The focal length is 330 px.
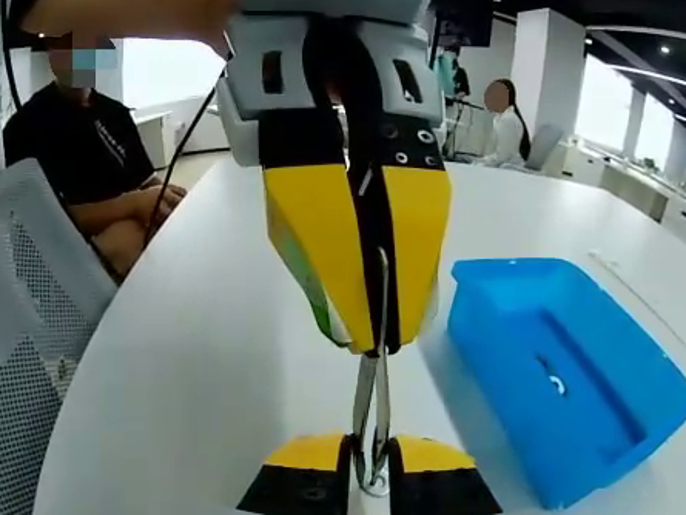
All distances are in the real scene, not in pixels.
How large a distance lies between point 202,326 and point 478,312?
19.0 cm

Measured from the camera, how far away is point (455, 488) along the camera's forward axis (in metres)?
0.063

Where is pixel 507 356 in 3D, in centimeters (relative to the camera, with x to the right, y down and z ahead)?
(8.8, 5.2, 15.2)

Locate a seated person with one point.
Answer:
[94,144]

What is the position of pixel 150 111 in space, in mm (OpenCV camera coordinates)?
(-2662, -2044, 3588)

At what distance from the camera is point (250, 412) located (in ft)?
0.532

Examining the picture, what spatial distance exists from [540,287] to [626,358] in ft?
0.313

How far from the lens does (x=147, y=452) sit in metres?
0.129

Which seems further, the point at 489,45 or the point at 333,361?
the point at 489,45

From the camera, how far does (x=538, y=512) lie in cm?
10.3

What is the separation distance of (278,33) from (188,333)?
198mm

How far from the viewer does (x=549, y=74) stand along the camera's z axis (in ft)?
9.832

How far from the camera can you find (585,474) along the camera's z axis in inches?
3.33

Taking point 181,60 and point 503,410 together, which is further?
point 181,60

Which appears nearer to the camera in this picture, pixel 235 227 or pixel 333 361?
pixel 333 361

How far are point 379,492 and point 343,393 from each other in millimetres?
64

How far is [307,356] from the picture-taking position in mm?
202

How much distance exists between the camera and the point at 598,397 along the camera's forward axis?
0.161m
